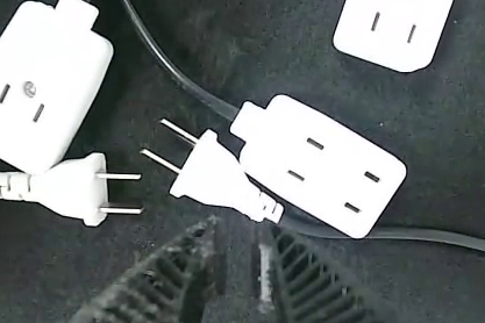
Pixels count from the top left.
**Question:** what depth is the three-way outlet at (327, 165) at
A: 35.2 centimeters
B: 8.1 centimeters
C: 16.9 centimeters
**Answer:** C: 16.9 centimeters

**Question:** Give me the range from the camera to the grounded outlet at (35, 87).
A: 9.4 centimeters
B: 16.5 centimeters
**Answer:** B: 16.5 centimeters

**Question:** how wide the three-way outlet at (327, 165) is? Use centimetres.
**Answer:** 3.0 centimeters

